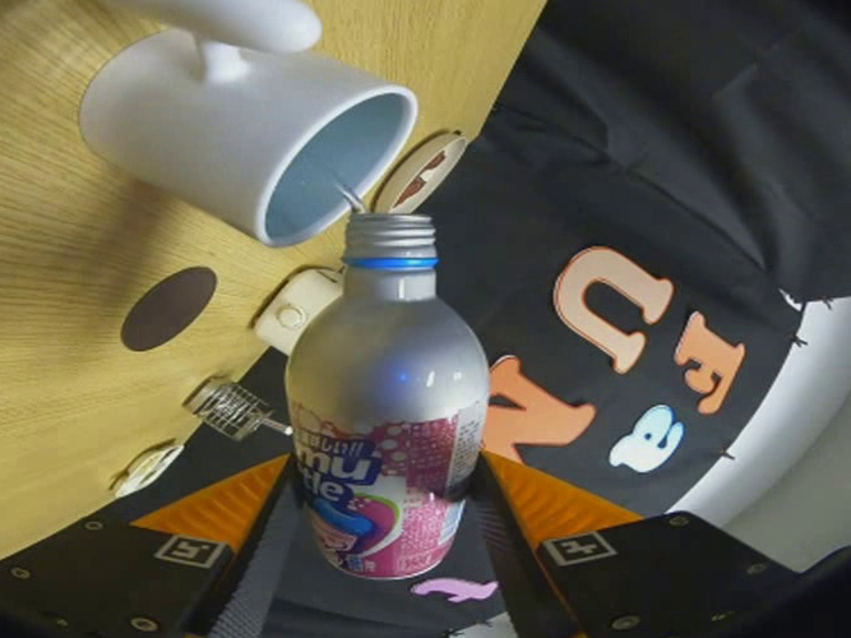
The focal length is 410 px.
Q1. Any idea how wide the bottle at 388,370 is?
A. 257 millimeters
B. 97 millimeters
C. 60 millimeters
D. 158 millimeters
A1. C

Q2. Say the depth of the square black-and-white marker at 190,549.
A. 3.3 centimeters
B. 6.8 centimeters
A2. B

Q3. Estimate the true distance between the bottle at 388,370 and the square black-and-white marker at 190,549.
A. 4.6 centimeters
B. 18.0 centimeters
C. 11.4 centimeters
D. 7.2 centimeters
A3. D

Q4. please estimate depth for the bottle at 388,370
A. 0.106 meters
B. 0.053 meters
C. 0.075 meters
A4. A

